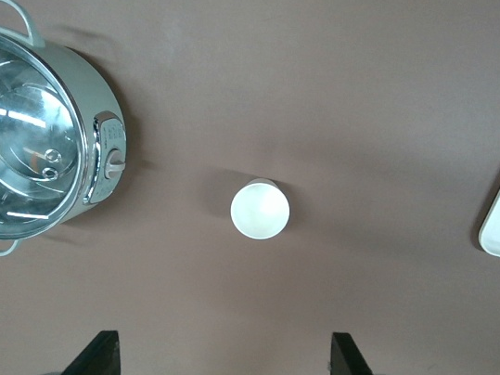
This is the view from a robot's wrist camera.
width check, the white cup at (260, 209) vs 10 cm: is it wider
Answer yes or no.
No
